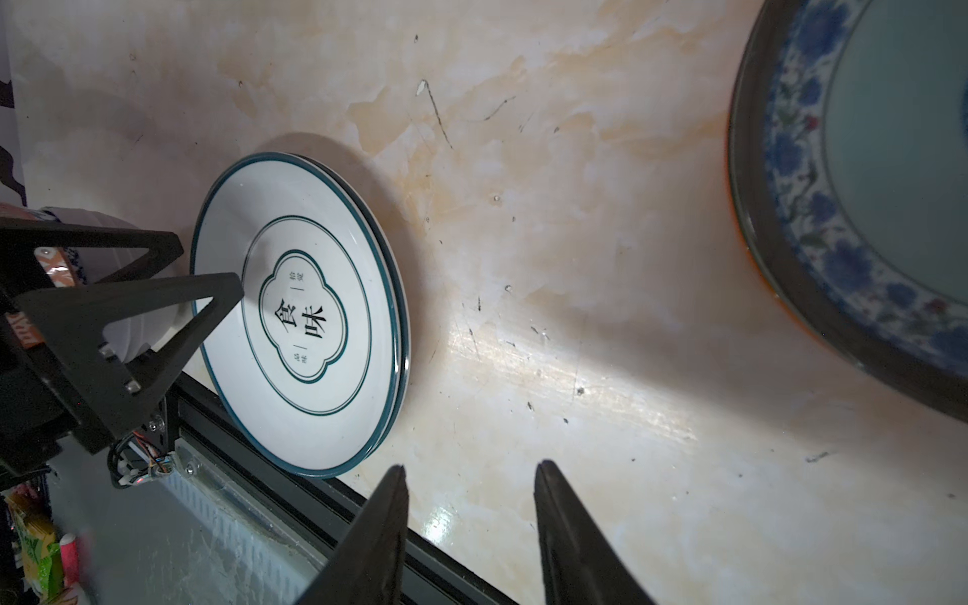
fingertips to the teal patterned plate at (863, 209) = 0.132 m
